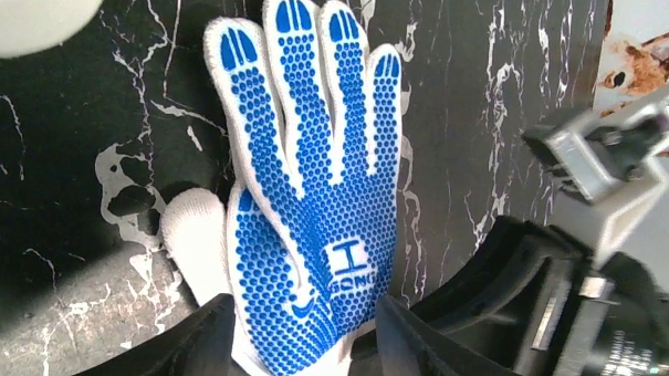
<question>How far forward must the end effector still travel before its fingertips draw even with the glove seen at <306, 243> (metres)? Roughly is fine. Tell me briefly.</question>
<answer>About 0.05m.</answer>
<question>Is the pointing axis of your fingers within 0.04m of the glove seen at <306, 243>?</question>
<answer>Yes.</answer>
